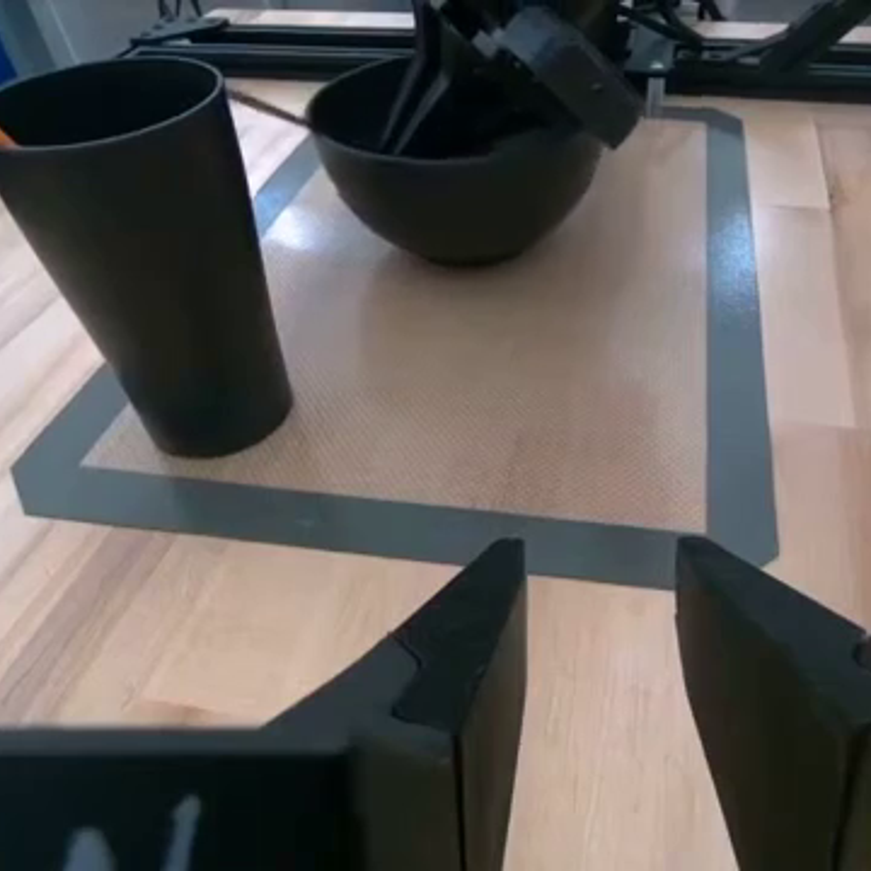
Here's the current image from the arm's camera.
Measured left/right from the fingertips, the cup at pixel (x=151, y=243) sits 13cm left.
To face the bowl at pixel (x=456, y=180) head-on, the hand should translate 5cm left and 5cm up.
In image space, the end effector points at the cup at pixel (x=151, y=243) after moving up.
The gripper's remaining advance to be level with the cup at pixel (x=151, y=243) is 16cm.
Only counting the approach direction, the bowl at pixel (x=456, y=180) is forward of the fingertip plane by 26cm.
